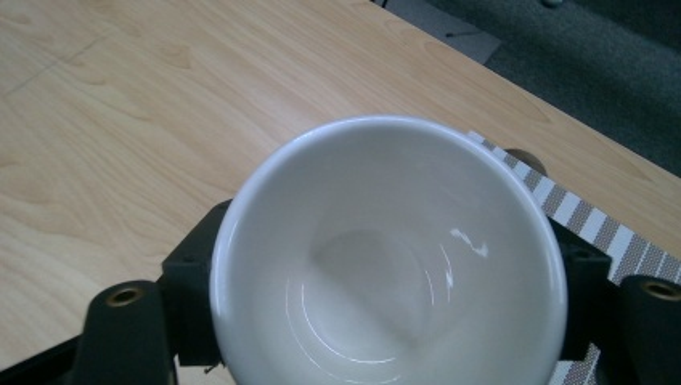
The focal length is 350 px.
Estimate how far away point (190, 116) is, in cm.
30.8
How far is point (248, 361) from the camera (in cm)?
6.6
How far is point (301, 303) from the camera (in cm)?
8.9
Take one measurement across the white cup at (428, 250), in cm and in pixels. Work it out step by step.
Real size ≈ 6.7 cm
Endpoints: (216, 250), (558, 250)
Apparent size = 558 − 216 = 342 px
